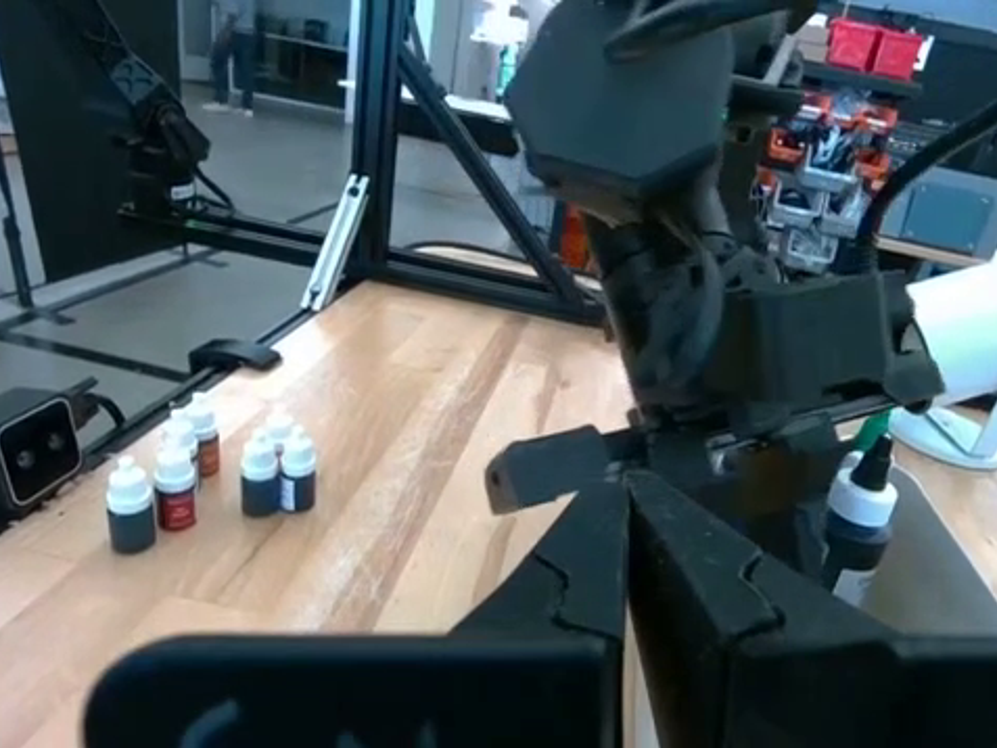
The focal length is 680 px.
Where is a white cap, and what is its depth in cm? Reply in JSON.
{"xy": [128, 483], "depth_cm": 31.0}
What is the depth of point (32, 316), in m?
2.257
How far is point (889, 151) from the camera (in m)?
2.113
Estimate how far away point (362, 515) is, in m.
0.379
